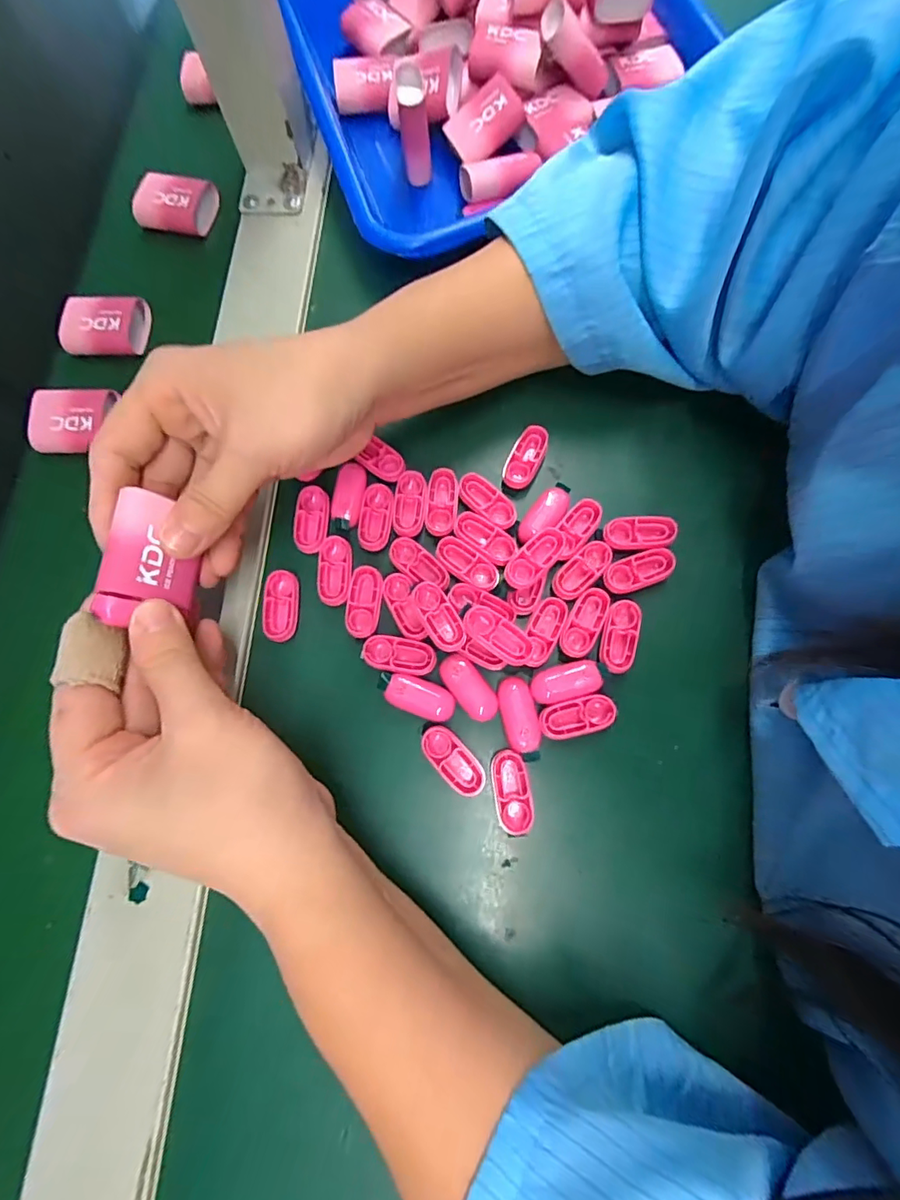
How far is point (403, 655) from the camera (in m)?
0.229
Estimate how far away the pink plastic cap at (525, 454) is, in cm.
25.8
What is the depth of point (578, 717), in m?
0.223
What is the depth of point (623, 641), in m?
0.231
